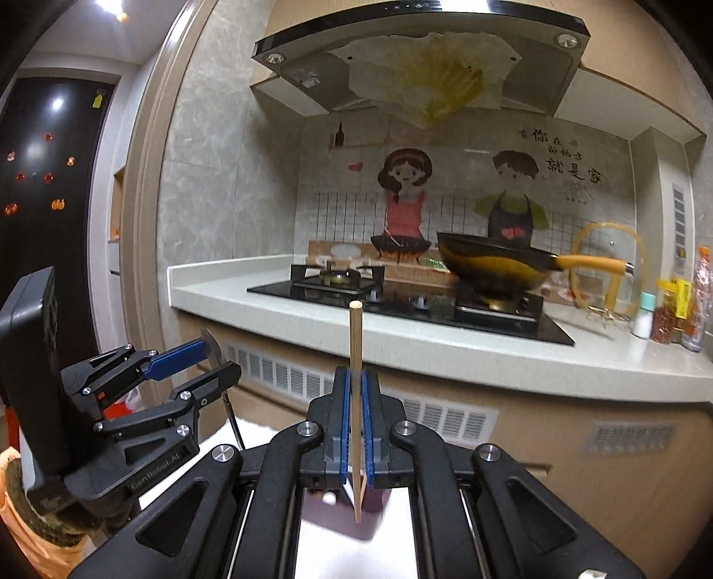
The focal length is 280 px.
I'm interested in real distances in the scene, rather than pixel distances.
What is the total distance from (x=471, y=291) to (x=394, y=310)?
0.695 feet

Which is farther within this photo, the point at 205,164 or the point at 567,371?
the point at 205,164

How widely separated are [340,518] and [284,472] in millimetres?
391

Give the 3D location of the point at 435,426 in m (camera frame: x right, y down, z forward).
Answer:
(0.137, 0.212, 0.419)

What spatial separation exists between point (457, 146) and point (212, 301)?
35.82 inches

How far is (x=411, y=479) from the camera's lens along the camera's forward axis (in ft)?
0.222

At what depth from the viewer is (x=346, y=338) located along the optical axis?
1.405 ft

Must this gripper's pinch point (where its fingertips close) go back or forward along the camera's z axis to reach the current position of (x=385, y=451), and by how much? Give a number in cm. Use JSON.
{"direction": "back", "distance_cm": 5.4}

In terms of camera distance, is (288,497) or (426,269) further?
(426,269)

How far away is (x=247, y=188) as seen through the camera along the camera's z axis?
2.715 ft

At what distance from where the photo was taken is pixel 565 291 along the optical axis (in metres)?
0.740

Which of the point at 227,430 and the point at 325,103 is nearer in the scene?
the point at 227,430

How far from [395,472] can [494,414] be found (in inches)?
15.68

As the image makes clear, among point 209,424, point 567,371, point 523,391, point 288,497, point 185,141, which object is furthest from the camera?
point 209,424

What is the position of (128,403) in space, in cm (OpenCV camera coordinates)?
(-134.5, 60.0, 113.1)

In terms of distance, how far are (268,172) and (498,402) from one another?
100.0 cm

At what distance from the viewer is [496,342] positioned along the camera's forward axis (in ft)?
1.207

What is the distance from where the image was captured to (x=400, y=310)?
499mm

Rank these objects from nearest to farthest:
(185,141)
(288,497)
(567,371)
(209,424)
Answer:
(288,497) → (567,371) → (185,141) → (209,424)

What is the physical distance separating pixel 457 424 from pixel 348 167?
957 millimetres

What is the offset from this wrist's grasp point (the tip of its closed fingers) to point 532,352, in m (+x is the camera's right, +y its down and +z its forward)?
(0.254, 0.035, 0.203)

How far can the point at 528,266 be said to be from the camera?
0.473 m

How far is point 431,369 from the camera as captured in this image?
38.1 centimetres

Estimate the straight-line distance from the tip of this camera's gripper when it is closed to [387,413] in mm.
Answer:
37

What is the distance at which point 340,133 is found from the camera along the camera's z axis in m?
0.967

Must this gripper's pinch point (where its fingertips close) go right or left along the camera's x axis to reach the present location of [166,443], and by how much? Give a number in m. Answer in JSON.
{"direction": "left", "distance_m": 0.090}

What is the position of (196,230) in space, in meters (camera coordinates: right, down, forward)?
(-0.457, -0.208, 0.678)
